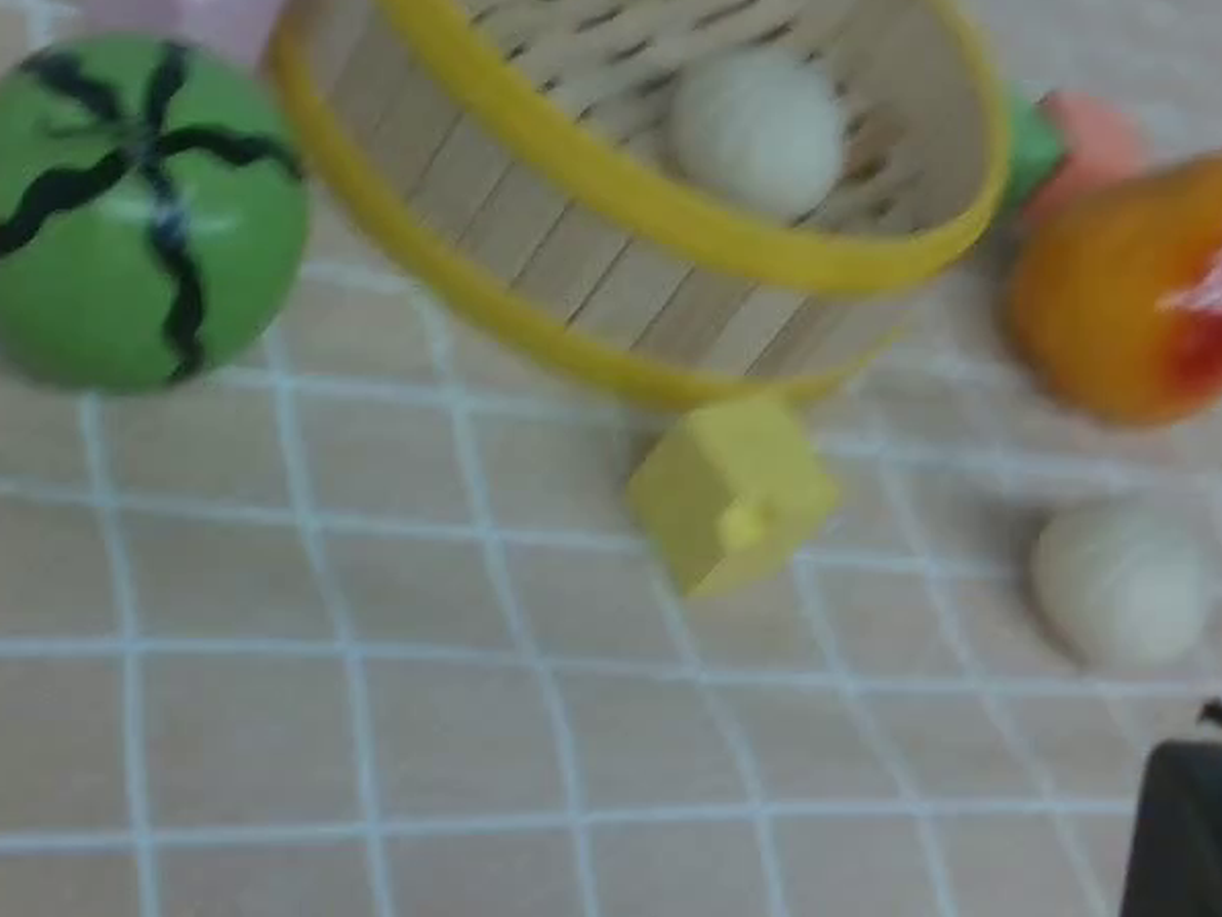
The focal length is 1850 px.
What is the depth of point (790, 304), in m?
0.489
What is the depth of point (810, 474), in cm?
46.6
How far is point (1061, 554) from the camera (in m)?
0.522
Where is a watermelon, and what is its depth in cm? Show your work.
Position in the image: (126, 189)
Edge pixels: (127, 35), (127, 390)
Apparent span = 390 − 35 = 355 px
Real span ≈ 7.4 cm
Distance = focal length × real span ÷ apparent span = 1850 × 7.4 ÷ 355 = 38.6 cm
